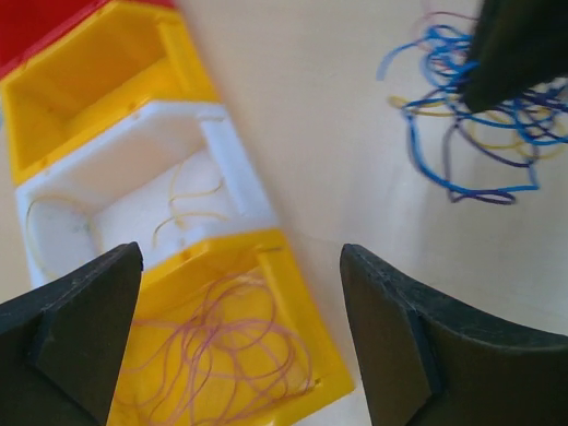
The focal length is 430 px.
Input: The yellow plastic bin located at (179, 286): still ahead of the fingertips after they advance 0.1 m in the direction they face? Yes or no?
Output: no
Input: how far forward along the tool axis is the adjoining white bin located at (167, 181) relative to the finger tips
Output: roughly 0.183 m
Input: Relative to my gripper, is the yellow plastic bin located at (179, 286) on the left or the right?
Output: left
Input: how far left or right do the fingers have to go to be in line with the adjoining white bin located at (167, 181)
Output: left by 0.075 m
